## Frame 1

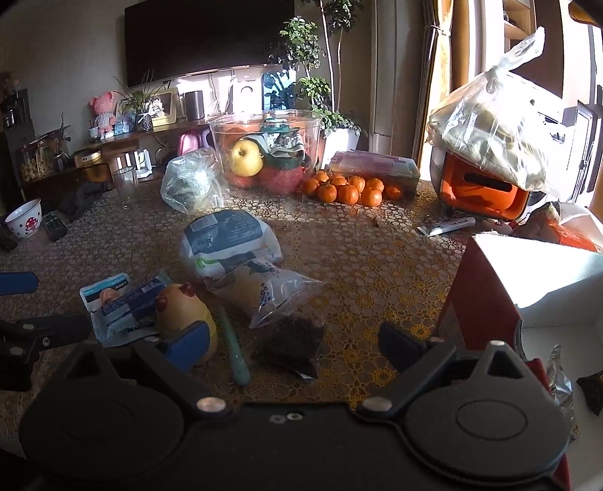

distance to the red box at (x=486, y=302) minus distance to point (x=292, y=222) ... -283 mm
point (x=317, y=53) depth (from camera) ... 1337 mm
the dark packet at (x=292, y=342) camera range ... 225 mm
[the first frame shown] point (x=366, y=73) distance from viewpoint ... 1437 mm
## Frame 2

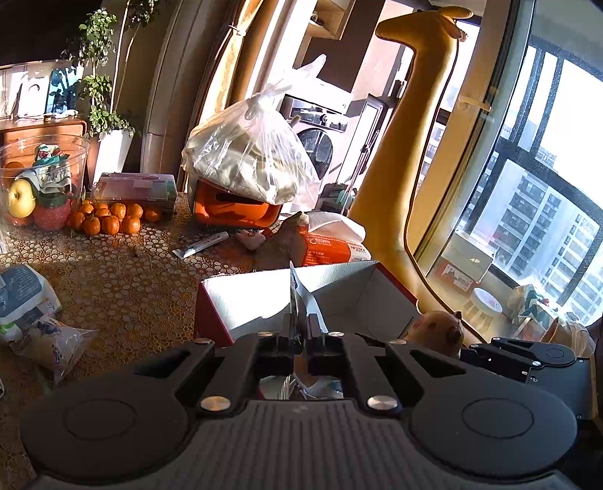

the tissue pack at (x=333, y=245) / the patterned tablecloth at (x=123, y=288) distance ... 360 mm
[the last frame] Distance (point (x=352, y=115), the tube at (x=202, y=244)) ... 2036 mm
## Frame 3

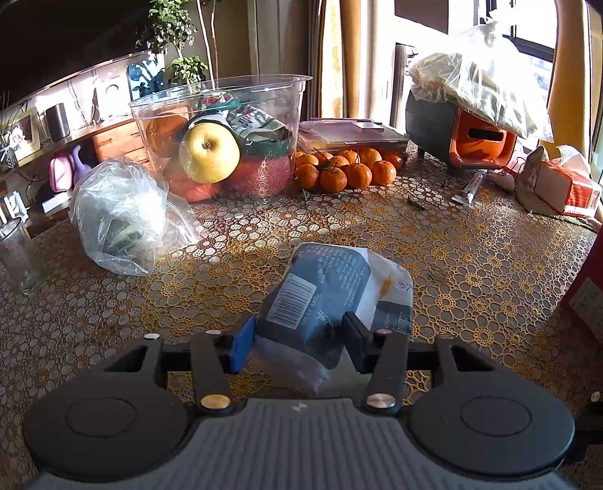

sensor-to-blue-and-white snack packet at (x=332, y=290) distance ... 144 mm
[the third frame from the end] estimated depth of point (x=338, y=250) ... 377 mm
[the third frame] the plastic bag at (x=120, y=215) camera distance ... 223 mm
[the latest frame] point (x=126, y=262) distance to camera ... 231 mm
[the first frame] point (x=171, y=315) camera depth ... 192 mm
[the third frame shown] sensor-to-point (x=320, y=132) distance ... 416 mm
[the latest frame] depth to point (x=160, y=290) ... 234 mm
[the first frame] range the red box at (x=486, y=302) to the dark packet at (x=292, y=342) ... 155 mm
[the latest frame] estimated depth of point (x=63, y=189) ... 1076 mm
